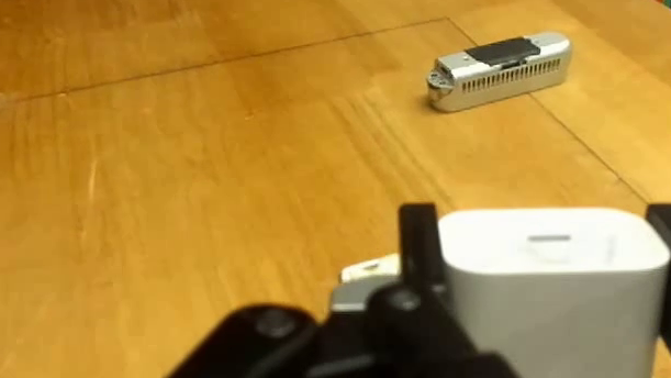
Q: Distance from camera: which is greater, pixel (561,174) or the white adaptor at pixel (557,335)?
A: pixel (561,174)
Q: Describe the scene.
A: A black gripper in the foreground is at a white, rounded, box-shaped object that looks like a power adaptor. Farther back on a brown wooden surface lies a slim silver device with a slotted side and a dark patch on top. Thin dark lines run across the surface.
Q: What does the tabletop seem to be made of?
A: It seems to be made of wood.
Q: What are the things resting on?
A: A flat tabletop
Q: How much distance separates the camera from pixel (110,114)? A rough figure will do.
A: 46 centimeters
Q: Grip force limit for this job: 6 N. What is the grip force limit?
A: 6 N
